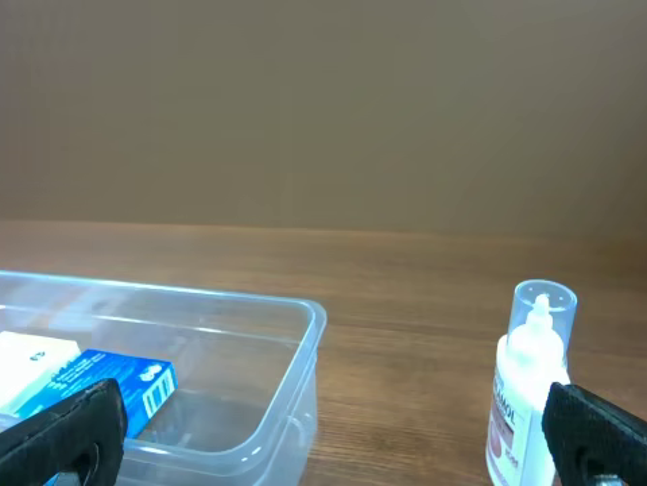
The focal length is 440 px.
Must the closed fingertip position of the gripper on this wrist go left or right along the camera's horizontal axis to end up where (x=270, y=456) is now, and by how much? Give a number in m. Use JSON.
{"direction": "left", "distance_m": 0.030}

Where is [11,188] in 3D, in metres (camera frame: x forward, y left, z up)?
(0.754, 0.522, 0.092)

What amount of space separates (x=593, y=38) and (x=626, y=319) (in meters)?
0.31

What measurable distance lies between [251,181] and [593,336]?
1.550ft

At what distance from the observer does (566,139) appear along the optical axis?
0.52 meters

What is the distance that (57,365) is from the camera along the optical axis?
347mm

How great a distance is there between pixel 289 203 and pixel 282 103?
14.3cm

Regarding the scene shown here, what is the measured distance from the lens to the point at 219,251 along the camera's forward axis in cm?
61.1

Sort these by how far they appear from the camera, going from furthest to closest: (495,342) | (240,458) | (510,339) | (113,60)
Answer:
(113,60) > (495,342) > (510,339) > (240,458)

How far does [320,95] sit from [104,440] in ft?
1.75

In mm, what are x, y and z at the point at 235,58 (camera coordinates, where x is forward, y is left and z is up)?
(572, 114, 239)

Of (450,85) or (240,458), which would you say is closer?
(240,458)

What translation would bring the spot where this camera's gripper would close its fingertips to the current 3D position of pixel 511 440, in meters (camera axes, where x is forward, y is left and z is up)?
(0.141, -0.099, -0.075)

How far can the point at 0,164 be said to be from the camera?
737mm

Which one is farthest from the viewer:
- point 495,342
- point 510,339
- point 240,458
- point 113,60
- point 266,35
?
point 113,60

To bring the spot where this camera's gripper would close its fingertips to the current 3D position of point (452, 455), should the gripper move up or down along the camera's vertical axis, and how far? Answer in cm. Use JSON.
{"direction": "down", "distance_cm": 11.0}

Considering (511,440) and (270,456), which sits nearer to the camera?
(270,456)

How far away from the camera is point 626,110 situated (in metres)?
0.49

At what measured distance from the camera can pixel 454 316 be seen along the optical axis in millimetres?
433

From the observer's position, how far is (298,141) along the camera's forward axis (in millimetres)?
604

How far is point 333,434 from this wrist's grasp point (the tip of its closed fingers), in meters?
0.24

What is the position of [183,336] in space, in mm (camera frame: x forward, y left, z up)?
(343, 107, -72)

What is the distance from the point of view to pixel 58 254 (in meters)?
0.64

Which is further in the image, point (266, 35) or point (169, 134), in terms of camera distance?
point (169, 134)

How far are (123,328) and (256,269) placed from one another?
0.716 ft

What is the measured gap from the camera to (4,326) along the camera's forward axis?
1.247 feet

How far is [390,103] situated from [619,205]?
326 millimetres
